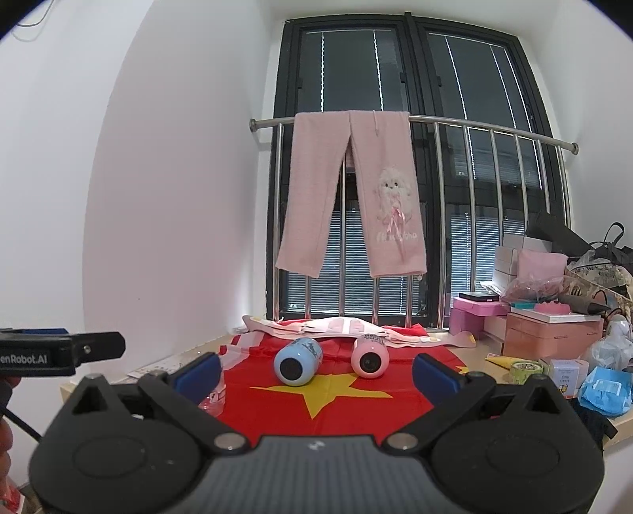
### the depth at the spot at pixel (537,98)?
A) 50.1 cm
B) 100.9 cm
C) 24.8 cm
B

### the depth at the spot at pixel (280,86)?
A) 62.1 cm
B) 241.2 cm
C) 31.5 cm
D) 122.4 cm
D

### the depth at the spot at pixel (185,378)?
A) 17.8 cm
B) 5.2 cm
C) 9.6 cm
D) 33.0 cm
C

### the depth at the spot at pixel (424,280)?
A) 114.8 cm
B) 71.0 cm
A

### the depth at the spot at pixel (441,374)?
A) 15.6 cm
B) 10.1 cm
B

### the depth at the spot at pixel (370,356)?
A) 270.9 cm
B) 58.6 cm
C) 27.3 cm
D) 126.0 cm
B

